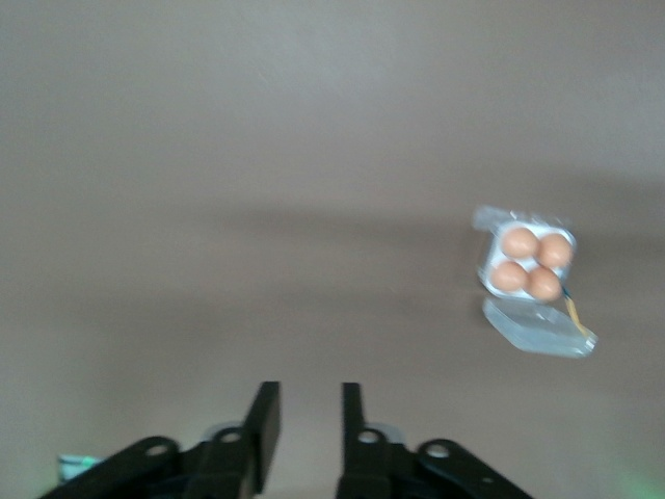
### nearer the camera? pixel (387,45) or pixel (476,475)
Pixel (476,475).

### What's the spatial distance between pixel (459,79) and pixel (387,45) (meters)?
Approx. 0.094 m.

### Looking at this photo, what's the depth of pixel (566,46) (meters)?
Approx. 0.460 m.

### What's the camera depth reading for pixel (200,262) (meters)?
Approx. 0.520 m.

